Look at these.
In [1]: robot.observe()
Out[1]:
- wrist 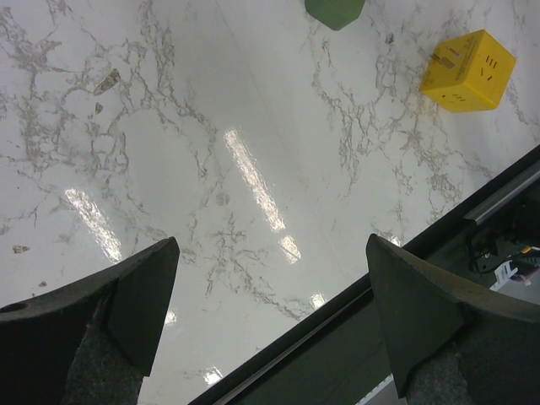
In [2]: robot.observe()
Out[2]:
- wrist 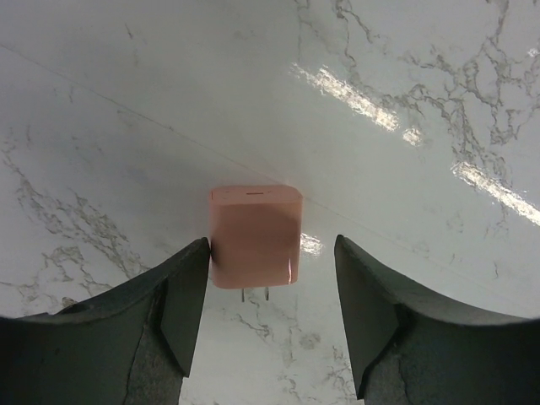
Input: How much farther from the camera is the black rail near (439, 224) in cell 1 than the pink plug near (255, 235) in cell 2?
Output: 28.3 cm
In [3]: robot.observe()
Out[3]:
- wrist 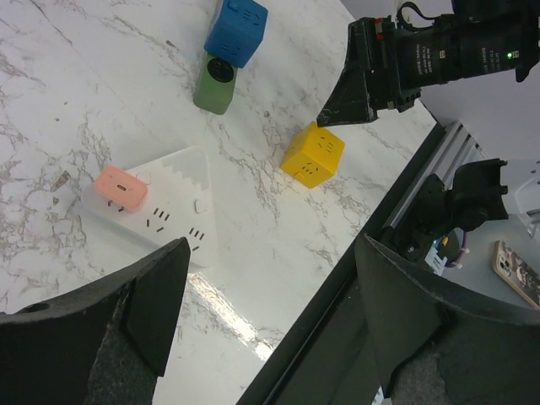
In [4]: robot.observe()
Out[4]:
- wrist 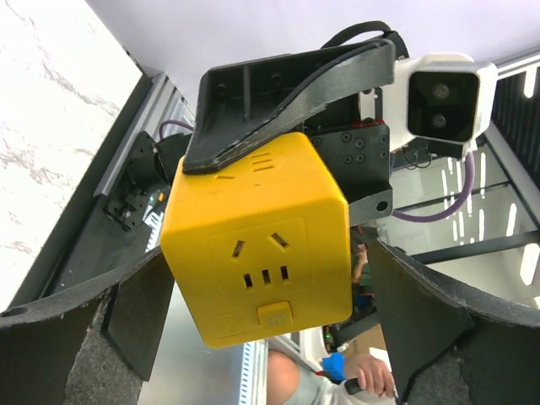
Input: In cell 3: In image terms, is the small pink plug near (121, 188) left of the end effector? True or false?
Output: true
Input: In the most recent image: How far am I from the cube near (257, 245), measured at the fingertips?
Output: 4.6 cm
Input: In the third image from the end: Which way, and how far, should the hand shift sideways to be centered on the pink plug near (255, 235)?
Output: left 0.7 cm
